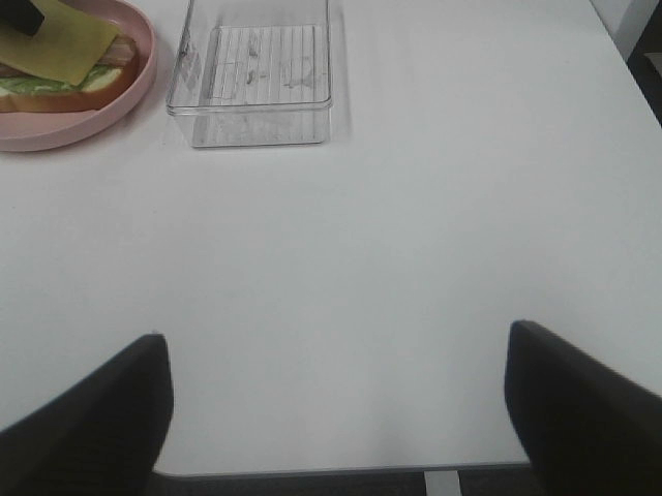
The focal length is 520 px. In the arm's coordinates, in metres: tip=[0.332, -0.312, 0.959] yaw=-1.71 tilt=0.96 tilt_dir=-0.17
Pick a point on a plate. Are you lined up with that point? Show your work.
Plate: at (62, 130)
Spot straight below the gripper: (310, 494)
Error right in the image ≈ -0.203 m
Error up in the image ≈ 0.266 m
Image right, in the arm's axes = (cos(yaw), sin(yaw)) = (cos(-1.71), sin(-1.71)) = (-0.139, -0.990)
Image up, in the arm's axes = (-sin(yaw), cos(yaw)) = (0.990, -0.139)
Move = error right × image right + error up × image up = -0.203 × (-0.139, -0.990) + 0.266 × (0.990, -0.139) = (0.292, 0.164) m
Target = tip + move = (0.332, -0.312) + (0.292, 0.164) = (0.624, -0.148) m
Distance to move = √(0.292² + 0.164²) = 0.335 m
Lined up (within 0.02 m)? 0.335 ≥ 0.02, so no
